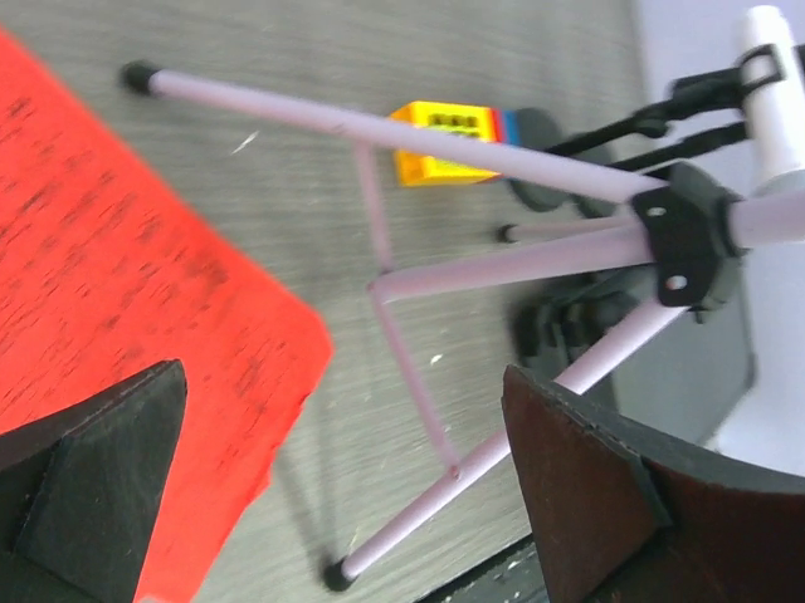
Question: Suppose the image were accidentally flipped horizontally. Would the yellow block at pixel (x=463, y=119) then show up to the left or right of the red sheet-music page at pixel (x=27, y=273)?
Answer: left

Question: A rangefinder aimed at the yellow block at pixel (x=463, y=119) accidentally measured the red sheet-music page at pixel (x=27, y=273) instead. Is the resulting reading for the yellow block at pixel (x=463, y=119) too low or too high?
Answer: too low

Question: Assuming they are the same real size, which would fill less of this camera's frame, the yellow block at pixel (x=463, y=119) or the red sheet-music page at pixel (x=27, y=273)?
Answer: the yellow block

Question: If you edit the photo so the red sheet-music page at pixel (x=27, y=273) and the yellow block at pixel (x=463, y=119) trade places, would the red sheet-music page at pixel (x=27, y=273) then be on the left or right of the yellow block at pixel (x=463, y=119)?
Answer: right

